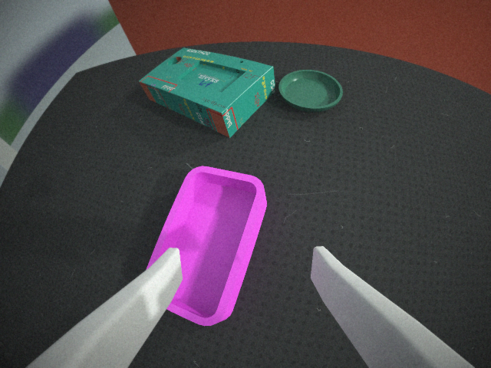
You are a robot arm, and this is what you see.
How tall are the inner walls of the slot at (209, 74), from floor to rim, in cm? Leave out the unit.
0.7
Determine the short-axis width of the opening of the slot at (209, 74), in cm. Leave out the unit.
5.1
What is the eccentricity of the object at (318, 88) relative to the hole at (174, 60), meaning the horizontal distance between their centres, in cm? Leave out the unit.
23.1
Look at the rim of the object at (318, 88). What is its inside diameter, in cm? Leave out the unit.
8.5
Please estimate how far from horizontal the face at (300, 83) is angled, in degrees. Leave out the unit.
1
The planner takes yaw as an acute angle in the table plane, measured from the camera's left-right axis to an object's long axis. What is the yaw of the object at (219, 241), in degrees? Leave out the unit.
72
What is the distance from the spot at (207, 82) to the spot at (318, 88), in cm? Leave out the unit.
16.4
